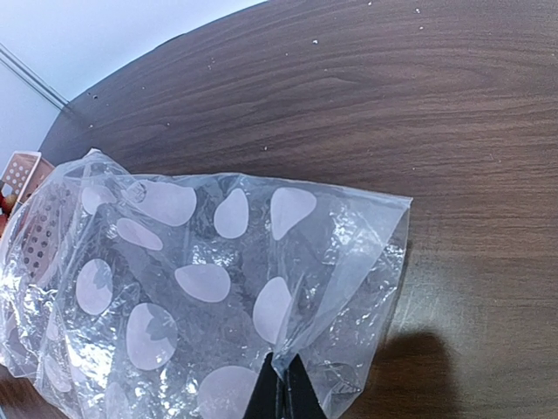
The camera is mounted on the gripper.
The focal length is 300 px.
What's the spatial distance between the spot at pixel column 500, row 176 and the spot at pixel column 398, row 168 in centimetres? A rough figure will do.

roughly 7 cm

depth check: the spot at pixel column 83, row 247 vs the spot at pixel column 500, row 176, which is farther

the spot at pixel column 83, row 247

Give the depth of the spot at pixel column 474, row 172 relative to the camera. (Unit: centimetres) A rough figure will do.

roughly 15 cm

Which is nearest the camera out of the spot at pixel column 243, row 267 and the spot at pixel column 166, row 214?

the spot at pixel column 243, row 267

How far into the scene is the spot at pixel column 350, row 216, counting from the camera in centimetres? A rough figure will do.

roughly 17 cm

What is the depth value of the spot at pixel column 398, row 168 in centimetres? A rough figure will do.

roughly 17 cm

